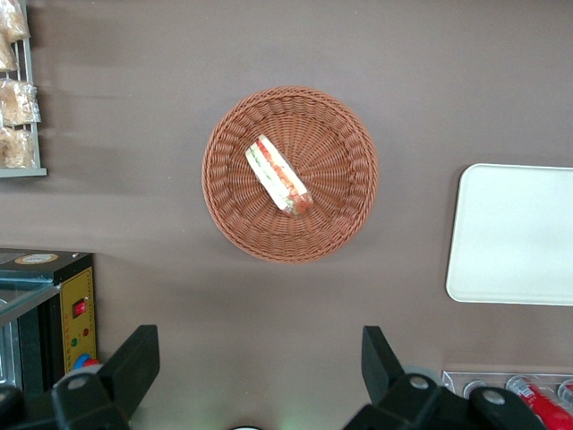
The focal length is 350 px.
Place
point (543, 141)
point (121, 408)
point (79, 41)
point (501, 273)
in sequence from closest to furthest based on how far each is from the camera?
point (121, 408) < point (79, 41) < point (543, 141) < point (501, 273)

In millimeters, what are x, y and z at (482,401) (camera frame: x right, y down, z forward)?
(52, 49, 94)

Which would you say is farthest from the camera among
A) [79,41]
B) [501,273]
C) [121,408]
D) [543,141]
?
[501,273]

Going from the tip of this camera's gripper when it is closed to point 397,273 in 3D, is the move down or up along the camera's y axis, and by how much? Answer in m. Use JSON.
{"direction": "down", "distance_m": 0.051}

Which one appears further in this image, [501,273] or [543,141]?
[501,273]

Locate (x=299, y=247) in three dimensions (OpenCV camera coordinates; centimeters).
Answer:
(1.9, 5.0, 62.4)

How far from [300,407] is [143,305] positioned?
380mm

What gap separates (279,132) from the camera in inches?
23.85

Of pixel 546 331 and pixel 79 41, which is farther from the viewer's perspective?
pixel 546 331

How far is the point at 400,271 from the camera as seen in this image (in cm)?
66.7

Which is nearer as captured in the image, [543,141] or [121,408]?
[121,408]

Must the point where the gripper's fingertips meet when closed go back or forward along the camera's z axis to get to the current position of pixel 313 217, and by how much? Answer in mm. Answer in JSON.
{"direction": "forward", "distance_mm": 470}

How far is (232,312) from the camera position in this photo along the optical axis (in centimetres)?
67.7

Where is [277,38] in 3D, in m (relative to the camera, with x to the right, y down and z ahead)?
(-0.019, -0.309, 0.591)

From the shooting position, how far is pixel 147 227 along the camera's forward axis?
64.6 cm

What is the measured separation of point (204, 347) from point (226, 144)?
398 mm

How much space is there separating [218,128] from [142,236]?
25.5 cm

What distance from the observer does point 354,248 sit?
25.88 inches

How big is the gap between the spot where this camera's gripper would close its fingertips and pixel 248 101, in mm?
465

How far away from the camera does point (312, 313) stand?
68.0 cm

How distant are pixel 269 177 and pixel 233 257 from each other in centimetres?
19.5

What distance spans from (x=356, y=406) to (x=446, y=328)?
0.244m

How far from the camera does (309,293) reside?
67.2cm

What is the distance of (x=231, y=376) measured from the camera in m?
0.701

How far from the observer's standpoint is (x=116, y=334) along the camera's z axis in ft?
2.235

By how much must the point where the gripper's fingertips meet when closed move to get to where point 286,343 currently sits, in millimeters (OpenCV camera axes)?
(8, 194, 527)

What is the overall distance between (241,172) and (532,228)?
1.822 feet
